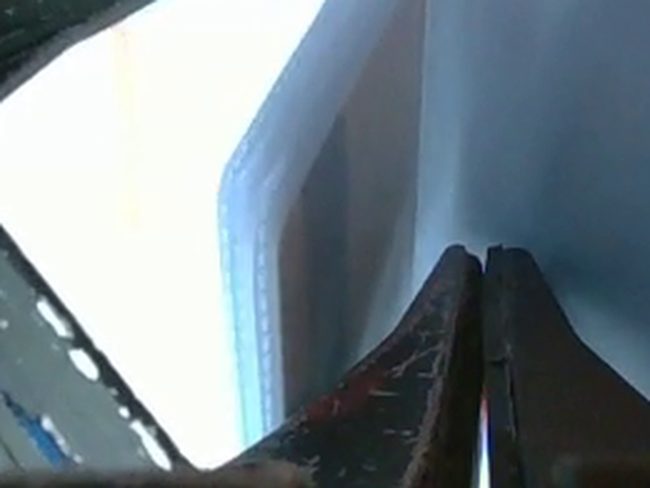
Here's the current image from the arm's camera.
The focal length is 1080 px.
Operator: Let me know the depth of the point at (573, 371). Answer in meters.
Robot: 0.10 m
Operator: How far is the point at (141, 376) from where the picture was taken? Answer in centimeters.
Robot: 29 cm
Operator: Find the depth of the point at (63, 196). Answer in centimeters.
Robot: 28 cm
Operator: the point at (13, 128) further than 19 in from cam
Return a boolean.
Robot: false
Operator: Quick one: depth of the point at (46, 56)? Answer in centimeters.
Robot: 14 cm
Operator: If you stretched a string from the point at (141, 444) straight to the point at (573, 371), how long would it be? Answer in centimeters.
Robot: 22 cm
